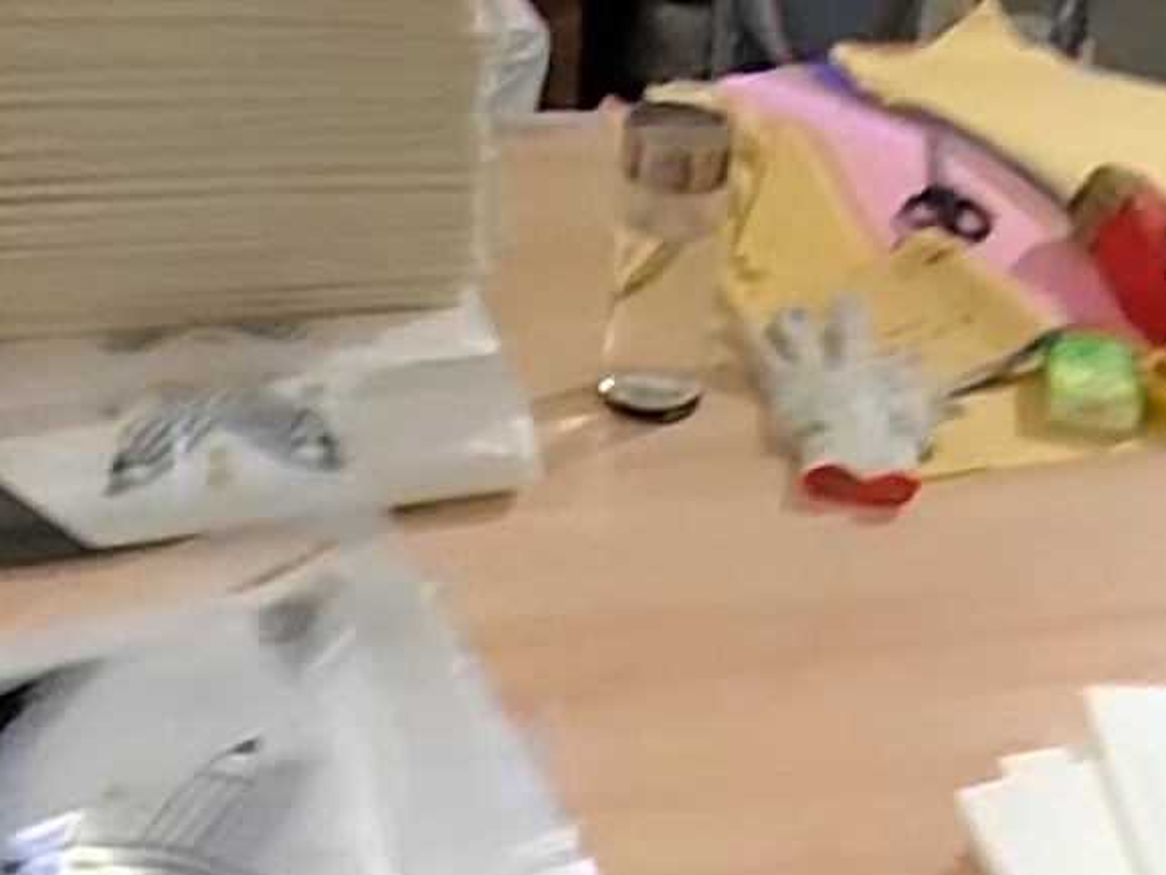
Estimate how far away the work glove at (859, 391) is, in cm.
94.9
